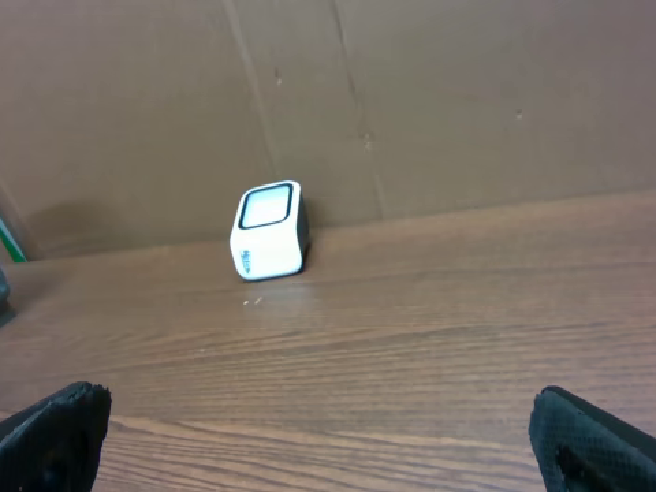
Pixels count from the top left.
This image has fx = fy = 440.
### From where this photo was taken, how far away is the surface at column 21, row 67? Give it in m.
0.714

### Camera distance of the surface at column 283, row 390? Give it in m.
0.379

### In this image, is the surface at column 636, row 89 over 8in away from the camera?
yes

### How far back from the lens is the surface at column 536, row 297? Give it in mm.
406

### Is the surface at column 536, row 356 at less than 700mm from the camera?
yes

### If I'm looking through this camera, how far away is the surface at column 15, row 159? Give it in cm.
81.6

